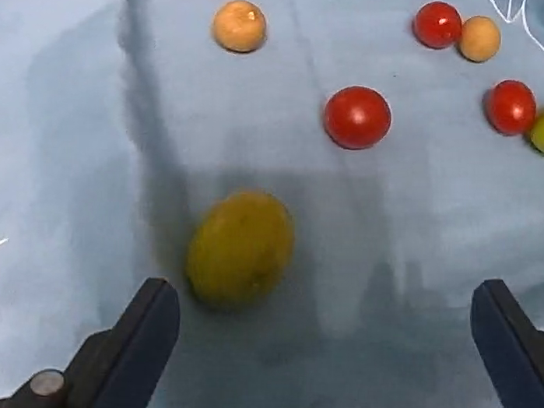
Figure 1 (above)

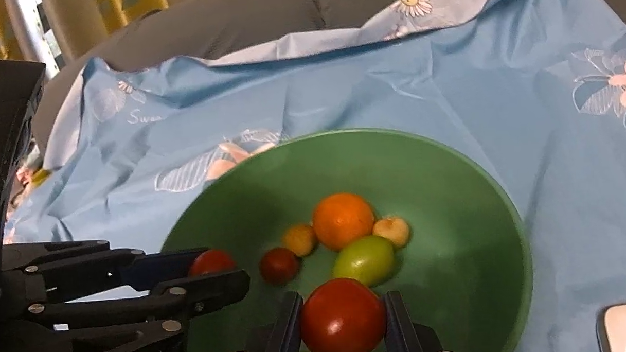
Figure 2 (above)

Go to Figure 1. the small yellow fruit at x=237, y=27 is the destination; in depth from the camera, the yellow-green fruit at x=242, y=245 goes farther
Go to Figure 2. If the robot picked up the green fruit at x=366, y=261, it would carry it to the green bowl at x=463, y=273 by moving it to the right in the frame.
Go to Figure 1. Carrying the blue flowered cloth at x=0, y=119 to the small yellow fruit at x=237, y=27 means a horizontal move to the right in the frame.
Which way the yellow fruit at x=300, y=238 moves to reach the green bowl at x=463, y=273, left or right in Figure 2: right.
